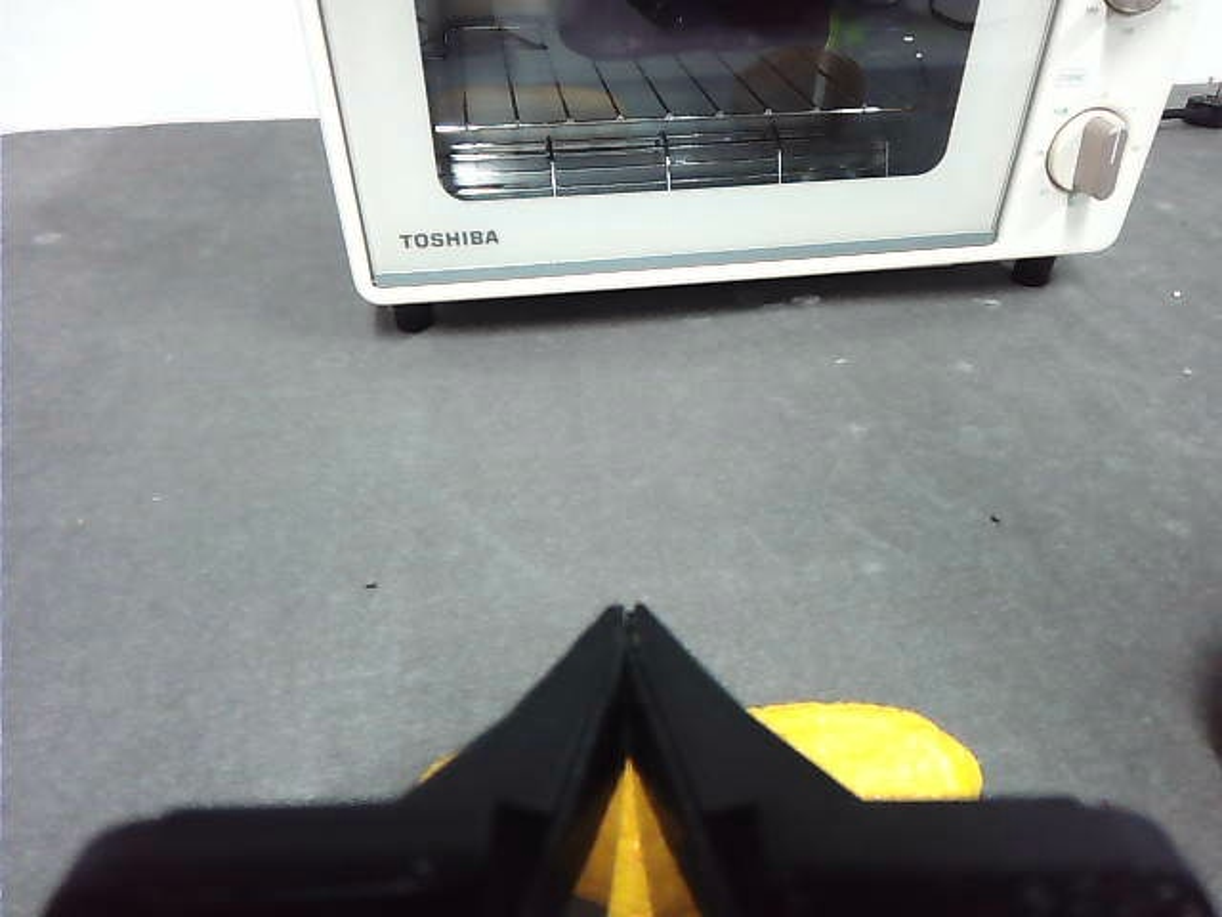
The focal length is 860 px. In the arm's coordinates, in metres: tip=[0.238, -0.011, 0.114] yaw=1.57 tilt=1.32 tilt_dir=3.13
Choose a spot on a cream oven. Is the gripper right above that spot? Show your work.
Cream oven: pixel (919, 119)
Going straight down, the gripper lands: below the picture
Error right in the picture ≈ 0.129 m
Error up in the picture ≈ 0.311 m
Picture right, in the arm's axes = (cos(yaw), sin(yaw)) = (cos(1.57), sin(1.57)) = (0.001, 1.000)
Picture up, in the arm's axes = (-sin(yaw), cos(yaw)) = (-1.000, 0.001)
Move = error right * picture right + error up * picture up = 0.129 * (0.001, 1.000) + 0.311 * (-1.000, 0.001) = (-0.311, 0.129) m
New position = tip + move = (0.238, -0.011) + (-0.311, 0.129) = (-0.073, 0.118) m
Length of the move = sqrt((-0.311)^2 + 0.129^2) = 0.337 m
Lined up (within 0.02 m)? 0.337 >= 0.02, so no
